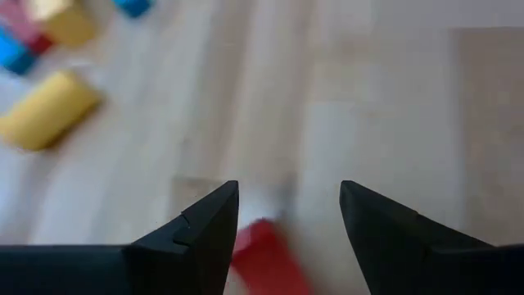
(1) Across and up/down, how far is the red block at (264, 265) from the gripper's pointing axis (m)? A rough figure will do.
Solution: It's 0.01 meters to the left and 0.05 meters down in the gripper's frame.
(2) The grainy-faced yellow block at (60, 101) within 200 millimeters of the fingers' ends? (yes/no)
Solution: Yes.
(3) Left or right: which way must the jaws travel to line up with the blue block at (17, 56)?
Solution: Hmm, left.
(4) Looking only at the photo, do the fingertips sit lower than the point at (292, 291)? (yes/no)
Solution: No.
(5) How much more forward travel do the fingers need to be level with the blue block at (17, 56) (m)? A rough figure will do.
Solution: 0.13 meters or so.
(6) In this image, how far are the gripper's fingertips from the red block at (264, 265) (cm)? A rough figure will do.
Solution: That's about 5 centimeters.
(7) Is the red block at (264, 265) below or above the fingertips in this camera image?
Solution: In the camera image, the red block at (264, 265) is below the fingertips.
